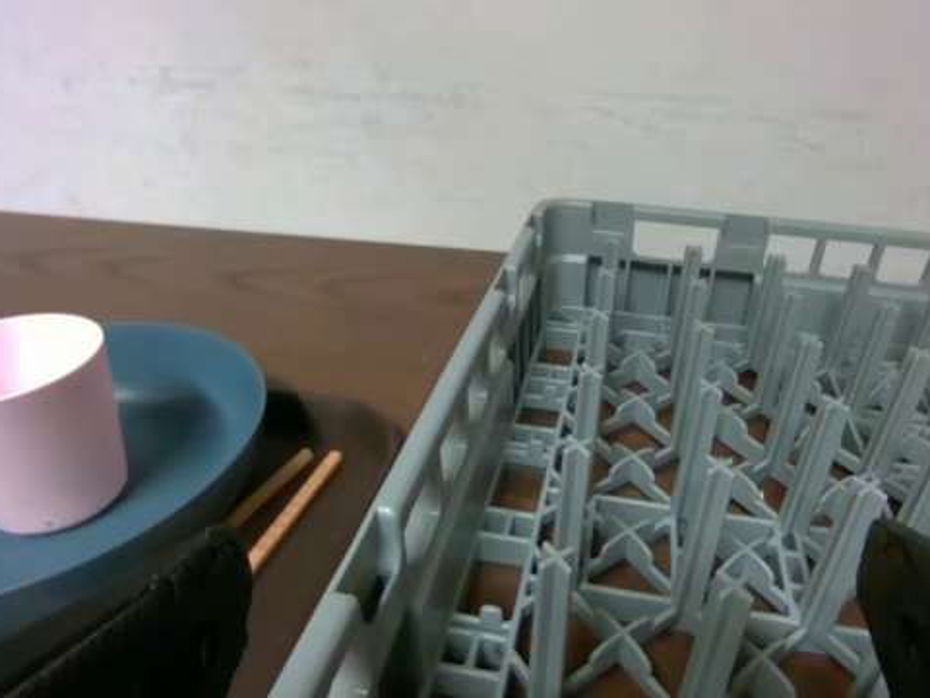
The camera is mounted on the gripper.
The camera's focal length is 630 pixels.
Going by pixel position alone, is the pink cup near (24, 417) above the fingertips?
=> Yes.
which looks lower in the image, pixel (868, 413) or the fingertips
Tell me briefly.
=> In the image, the fingertips appear lower than pixel (868, 413).
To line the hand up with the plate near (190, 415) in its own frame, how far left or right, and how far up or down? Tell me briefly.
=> Go 20.8 cm left and 12.0 cm down.
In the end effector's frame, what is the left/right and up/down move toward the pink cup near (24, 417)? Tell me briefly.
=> The gripper should go 21.2 cm left and 6.2 cm down.
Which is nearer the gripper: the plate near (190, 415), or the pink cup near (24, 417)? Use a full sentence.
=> The hand is nearer to either the plate near (190, 415) or the pink cup near (24, 417), and that one is the pink cup.
